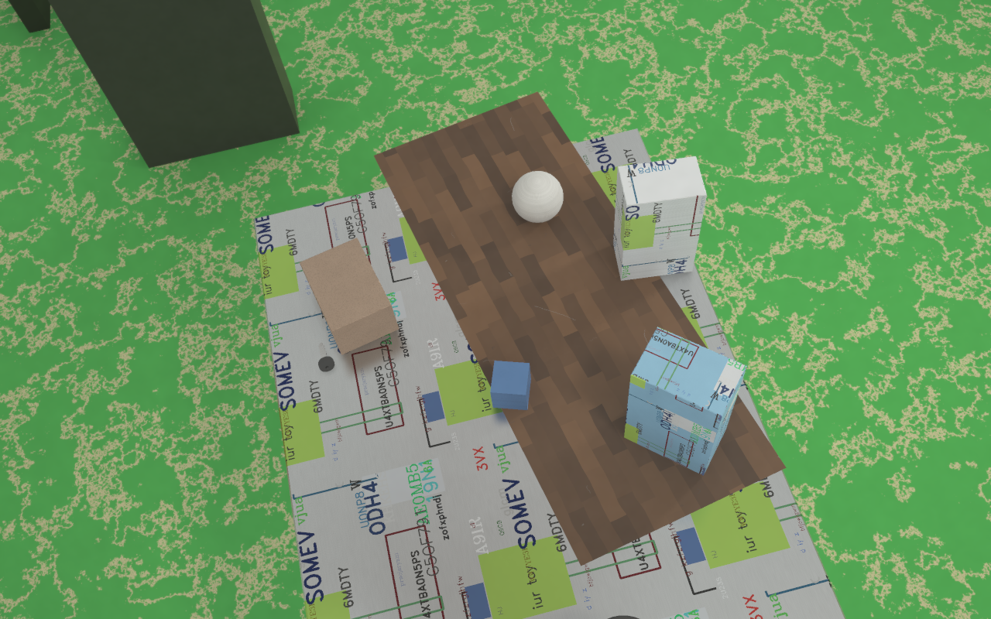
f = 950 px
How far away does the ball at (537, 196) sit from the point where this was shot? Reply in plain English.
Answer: Approximately 1.20 m.
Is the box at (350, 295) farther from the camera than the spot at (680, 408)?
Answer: Yes
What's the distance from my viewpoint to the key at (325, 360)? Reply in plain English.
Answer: It's about 1.17 m away.
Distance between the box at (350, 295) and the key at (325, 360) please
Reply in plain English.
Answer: 0.09 m
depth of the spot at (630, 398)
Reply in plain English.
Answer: It's 1.00 m away.
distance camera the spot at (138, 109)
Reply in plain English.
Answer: The spot at (138, 109) sits about 2.25 m away.
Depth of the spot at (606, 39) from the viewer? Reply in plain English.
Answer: I'd estimate 2.53 m.
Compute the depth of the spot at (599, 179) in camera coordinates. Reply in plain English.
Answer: It's 1.29 m away.
